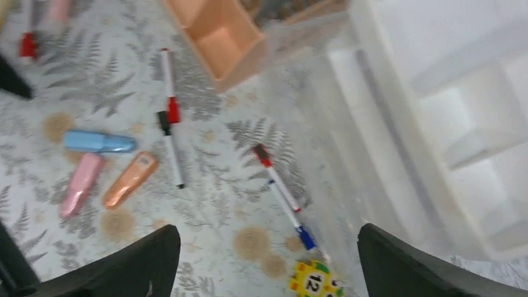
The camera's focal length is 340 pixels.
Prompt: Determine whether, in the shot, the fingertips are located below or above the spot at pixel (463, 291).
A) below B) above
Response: B

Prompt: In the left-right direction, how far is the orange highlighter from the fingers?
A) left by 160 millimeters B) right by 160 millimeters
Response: A

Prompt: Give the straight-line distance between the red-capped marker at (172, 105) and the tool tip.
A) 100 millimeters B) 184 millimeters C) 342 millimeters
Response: C

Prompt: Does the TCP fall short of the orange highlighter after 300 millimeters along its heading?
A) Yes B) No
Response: B

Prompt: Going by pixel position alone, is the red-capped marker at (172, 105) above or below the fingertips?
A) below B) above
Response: B

